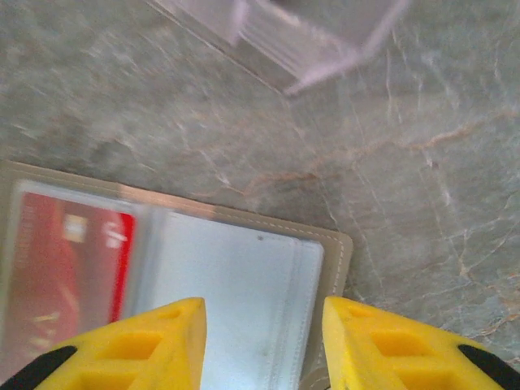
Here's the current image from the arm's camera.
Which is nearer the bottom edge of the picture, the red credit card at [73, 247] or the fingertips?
the fingertips

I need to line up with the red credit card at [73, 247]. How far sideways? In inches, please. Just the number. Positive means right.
-3.3

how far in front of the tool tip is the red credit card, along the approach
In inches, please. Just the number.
1.8

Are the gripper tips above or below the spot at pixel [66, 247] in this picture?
below

